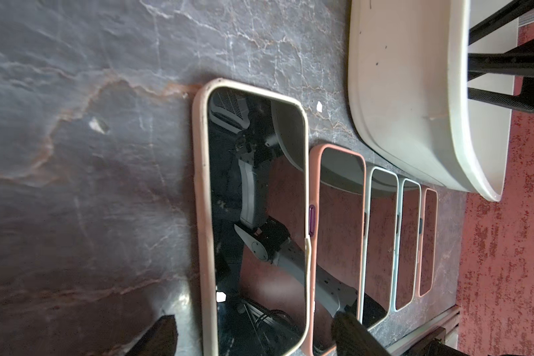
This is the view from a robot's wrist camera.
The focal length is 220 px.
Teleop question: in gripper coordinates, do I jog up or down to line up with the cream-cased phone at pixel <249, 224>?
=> Up.
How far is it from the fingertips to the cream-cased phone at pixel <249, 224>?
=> Approximately 1.8 inches.
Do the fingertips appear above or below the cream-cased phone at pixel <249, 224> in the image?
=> Below.
